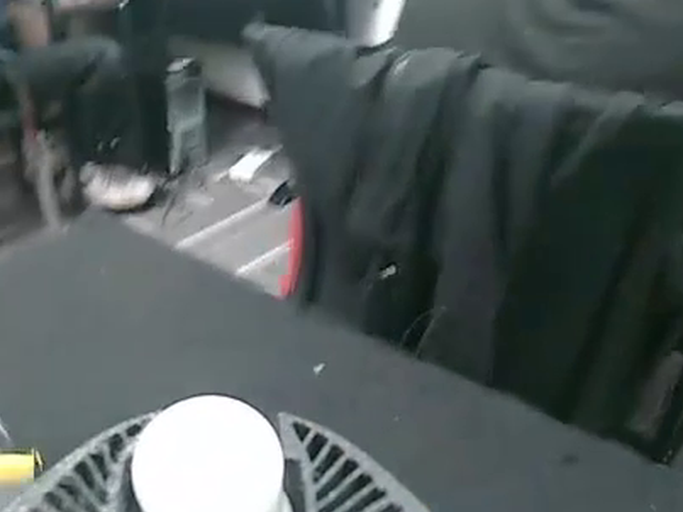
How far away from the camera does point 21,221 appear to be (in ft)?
5.77

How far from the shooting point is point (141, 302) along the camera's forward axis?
62.2 centimetres

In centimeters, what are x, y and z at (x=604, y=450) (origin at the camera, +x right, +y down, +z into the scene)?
(16.4, 12.2, 50.2)

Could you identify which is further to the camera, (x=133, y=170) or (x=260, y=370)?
(x=133, y=170)

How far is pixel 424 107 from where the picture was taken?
0.59 metres

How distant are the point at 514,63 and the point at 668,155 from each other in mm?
141

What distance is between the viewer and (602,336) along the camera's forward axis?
0.73 metres

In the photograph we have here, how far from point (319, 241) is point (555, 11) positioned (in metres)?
0.27

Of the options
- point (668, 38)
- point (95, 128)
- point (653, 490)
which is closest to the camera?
point (653, 490)

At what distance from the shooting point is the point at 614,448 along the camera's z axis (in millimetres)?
502

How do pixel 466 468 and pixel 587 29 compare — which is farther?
pixel 587 29

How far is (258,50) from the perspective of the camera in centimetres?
64.7

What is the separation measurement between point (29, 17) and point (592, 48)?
1.40 metres

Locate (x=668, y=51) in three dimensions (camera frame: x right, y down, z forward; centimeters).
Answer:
(24.6, -15.4, 62.8)

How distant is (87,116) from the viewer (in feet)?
5.67

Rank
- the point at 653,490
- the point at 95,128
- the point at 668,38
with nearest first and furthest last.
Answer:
the point at 653,490, the point at 668,38, the point at 95,128

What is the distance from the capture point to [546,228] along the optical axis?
2.087 ft

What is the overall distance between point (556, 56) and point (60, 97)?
1.31 meters

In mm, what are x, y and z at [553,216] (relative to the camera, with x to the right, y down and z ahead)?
(164, -31, 630)

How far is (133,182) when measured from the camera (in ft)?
5.98

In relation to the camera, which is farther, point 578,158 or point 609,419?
point 609,419

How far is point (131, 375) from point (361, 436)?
0.18 meters

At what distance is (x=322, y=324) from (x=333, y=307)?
0.13 m
